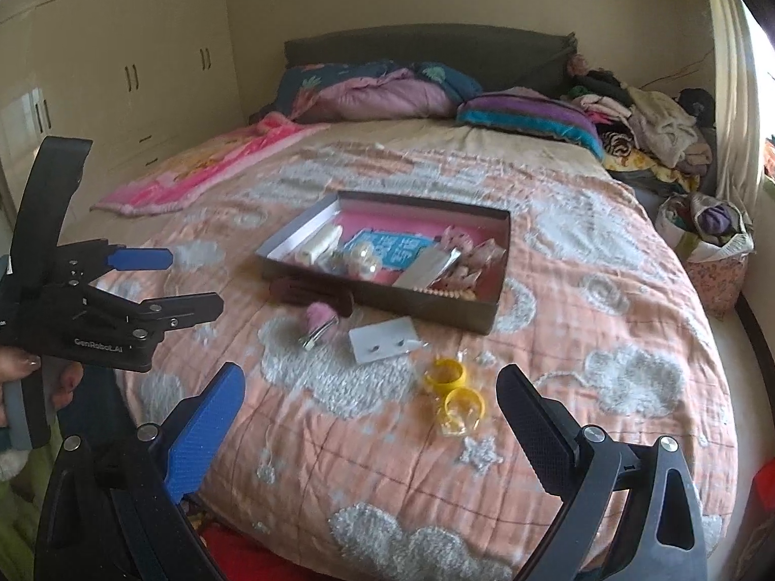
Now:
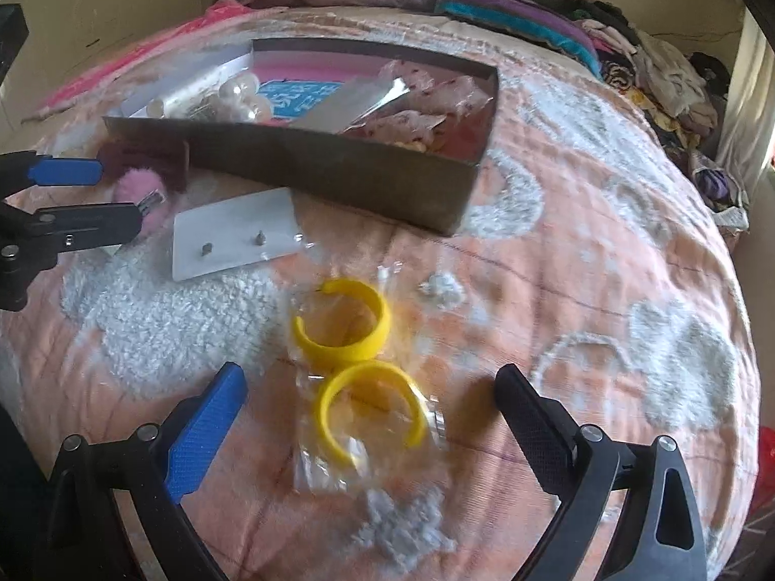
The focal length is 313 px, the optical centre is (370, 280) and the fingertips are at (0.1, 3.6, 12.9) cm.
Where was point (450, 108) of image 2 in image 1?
[483, 262]
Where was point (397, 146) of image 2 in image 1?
[459, 296]
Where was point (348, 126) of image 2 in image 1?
[432, 281]
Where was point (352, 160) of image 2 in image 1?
[441, 304]
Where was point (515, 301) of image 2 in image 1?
[519, 360]
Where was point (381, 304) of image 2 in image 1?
[462, 367]
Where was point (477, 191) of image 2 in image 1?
[500, 309]
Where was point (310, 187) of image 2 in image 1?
[416, 315]
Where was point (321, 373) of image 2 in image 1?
[439, 396]
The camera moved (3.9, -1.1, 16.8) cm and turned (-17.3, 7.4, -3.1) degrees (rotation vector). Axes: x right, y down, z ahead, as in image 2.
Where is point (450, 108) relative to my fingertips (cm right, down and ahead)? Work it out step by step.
Match in image 1: (483, 262)
Lens distortion: too large to triangulate
Estimated depth ~ 16.1 cm
Right of the camera ~ 4.7 cm
Down from the camera ~ -10.2 cm
From the fingertips = (right, down, depth) - fingertips = (4.7, -10.2, 16.1) - (0.1, 3.6, 12.9) = (4.6, -13.8, 3.2) cm
If I closed now, would that point be between the fingertips? no
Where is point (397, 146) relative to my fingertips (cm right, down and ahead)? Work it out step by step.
Match in image 1: (459, 296)
Lens distortion: too large to triangulate
Estimated depth ~ 11.7 cm
Right of the camera ~ 1.1 cm
Down from the camera ~ -5.4 cm
From the fingertips = (right, down, depth) - fingertips = (1.1, -5.4, 11.7) - (0.1, 3.6, 12.9) = (1.0, -9.0, -1.2) cm
If I closed now, would that point be between the fingertips? no
